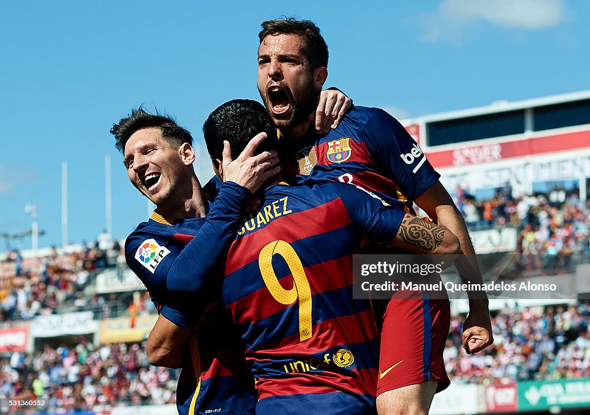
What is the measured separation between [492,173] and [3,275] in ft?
83.8

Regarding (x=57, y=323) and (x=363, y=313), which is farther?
(x=57, y=323)

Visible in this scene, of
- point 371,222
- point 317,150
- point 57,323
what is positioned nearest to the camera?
point 371,222

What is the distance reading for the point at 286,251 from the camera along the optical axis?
809 centimetres

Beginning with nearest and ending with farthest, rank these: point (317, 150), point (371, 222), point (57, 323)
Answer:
point (371, 222), point (317, 150), point (57, 323)

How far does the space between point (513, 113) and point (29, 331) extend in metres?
21.1

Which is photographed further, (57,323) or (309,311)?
(57,323)

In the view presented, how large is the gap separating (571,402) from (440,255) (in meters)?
33.3

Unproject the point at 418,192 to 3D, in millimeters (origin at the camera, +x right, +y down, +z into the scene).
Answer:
(651, -80, 9180)

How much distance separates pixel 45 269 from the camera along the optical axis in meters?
73.7

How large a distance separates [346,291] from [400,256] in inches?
20.1

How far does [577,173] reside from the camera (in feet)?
198

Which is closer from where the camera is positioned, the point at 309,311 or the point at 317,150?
the point at 309,311

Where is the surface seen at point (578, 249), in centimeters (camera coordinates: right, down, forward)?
(746, 112, 4591)

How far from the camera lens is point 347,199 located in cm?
806

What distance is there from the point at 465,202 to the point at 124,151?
4885 centimetres

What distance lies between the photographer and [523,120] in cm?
6794

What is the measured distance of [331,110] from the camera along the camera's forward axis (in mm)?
9508

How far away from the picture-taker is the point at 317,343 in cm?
804

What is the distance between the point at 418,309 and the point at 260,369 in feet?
2.70

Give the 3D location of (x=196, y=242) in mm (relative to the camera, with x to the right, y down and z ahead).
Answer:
(-469, 166, 8312)

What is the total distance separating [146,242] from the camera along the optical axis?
29.6 feet

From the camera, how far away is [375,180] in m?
9.15
